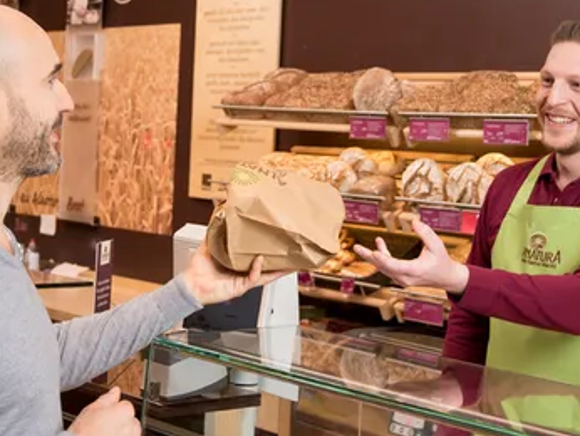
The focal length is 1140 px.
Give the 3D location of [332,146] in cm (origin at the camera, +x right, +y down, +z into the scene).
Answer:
(17, -29, 456)

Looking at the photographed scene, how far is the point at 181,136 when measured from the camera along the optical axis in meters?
5.49

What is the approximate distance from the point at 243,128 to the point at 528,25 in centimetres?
155

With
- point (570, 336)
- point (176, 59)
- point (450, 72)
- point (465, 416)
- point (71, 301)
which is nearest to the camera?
point (465, 416)

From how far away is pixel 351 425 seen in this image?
5.47ft

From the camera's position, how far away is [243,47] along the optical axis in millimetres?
5096

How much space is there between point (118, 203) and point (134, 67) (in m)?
0.71

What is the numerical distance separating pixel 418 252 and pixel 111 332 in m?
2.23

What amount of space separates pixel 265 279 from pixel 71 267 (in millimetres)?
2417

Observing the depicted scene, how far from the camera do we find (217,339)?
6.11 ft

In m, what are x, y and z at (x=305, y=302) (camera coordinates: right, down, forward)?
(0.06, 0.33, 4.49)

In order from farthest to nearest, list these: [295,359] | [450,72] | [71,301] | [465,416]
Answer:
[450,72]
[71,301]
[295,359]
[465,416]

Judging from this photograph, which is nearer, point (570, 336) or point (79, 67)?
point (570, 336)

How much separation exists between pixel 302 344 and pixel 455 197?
1.88 metres

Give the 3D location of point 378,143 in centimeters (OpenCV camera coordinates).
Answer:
(33, -29, 435)

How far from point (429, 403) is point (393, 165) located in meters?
2.55

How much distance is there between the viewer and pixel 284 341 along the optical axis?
1.89 m

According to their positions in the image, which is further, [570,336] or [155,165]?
[155,165]

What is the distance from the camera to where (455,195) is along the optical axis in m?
3.67

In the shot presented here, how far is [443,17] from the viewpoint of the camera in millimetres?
4291

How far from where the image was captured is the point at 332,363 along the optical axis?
1.73 m

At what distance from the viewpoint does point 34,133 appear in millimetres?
1483
